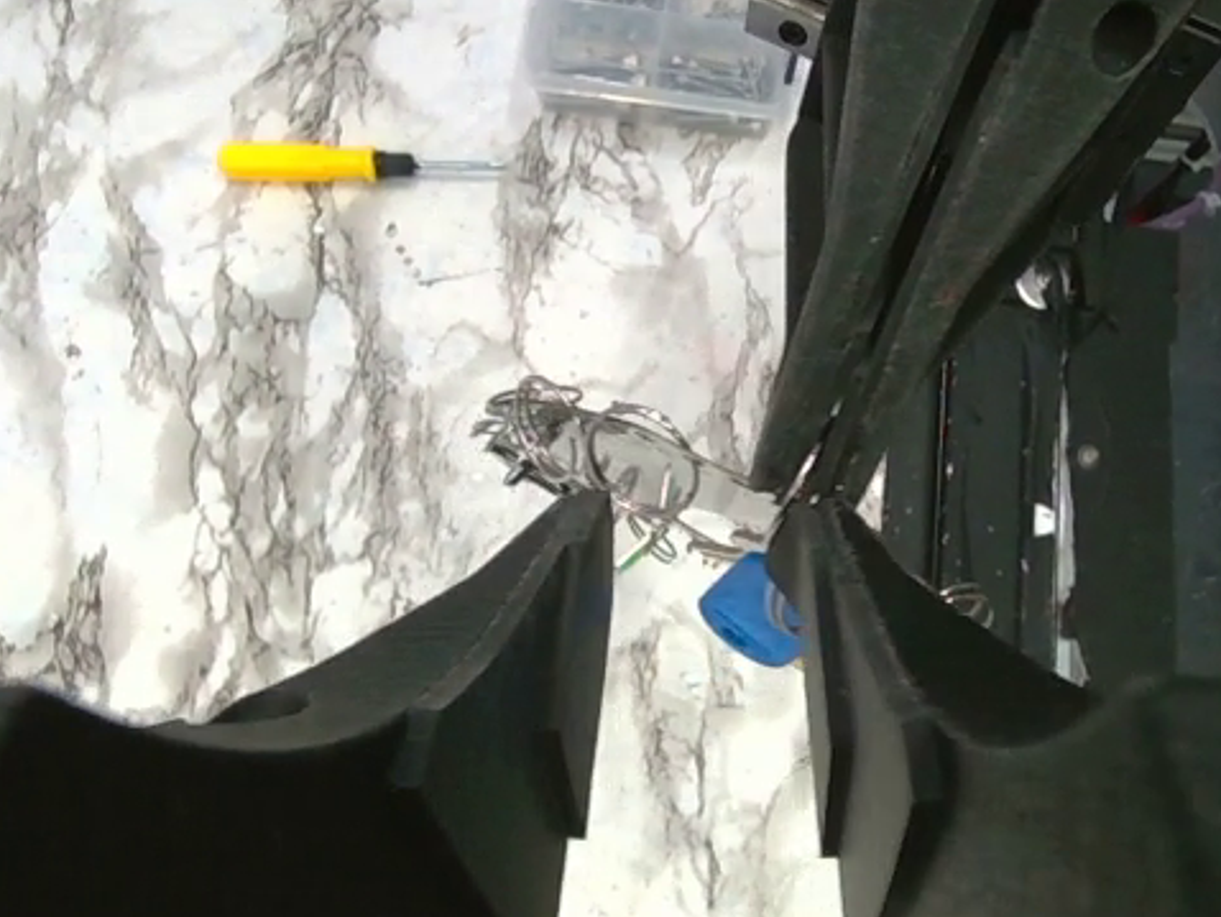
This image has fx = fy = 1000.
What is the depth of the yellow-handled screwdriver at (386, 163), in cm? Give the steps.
True size ≈ 14.2 cm
Edges: (218, 163), (496, 163)
Apparent size = 496 - 218 = 278 px
Distance from the camera = focal length × true size / apparent size = 1000 × 14.2 / 278 = 51.1 cm
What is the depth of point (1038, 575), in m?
0.51
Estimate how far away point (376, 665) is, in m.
0.08
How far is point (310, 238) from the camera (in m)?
0.52
